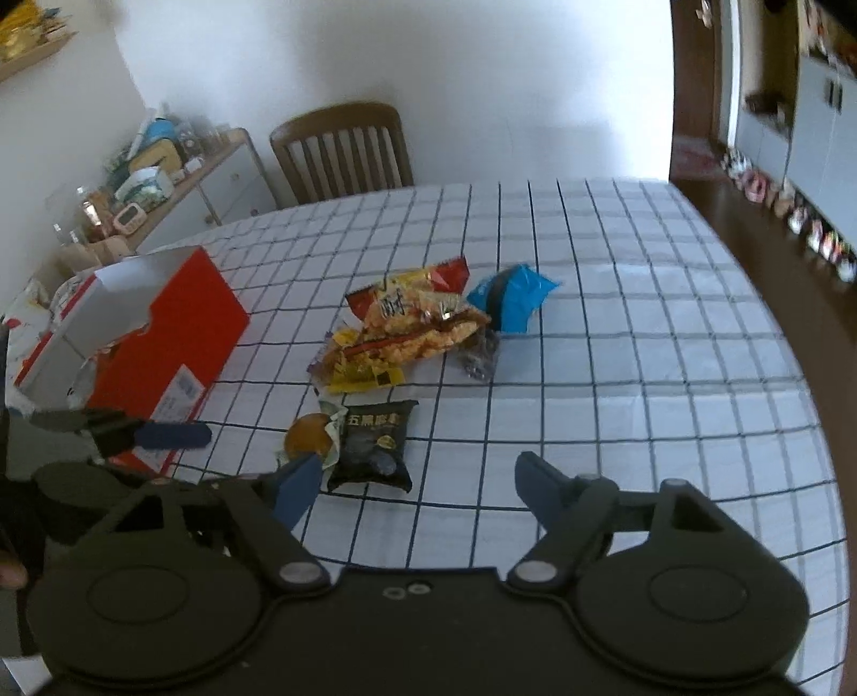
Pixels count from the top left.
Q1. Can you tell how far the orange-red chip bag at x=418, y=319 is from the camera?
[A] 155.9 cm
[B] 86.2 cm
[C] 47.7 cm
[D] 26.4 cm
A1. [D]

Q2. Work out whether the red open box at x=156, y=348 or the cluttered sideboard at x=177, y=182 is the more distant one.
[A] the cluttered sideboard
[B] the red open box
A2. [A]

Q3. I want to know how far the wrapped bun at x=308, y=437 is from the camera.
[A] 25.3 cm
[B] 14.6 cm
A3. [A]

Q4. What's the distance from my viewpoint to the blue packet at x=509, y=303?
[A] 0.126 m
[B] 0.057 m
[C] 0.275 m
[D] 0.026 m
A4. [C]

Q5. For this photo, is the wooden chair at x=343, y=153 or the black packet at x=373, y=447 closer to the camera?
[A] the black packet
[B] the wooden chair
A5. [A]

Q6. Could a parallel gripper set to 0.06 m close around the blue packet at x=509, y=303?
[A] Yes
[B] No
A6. [A]

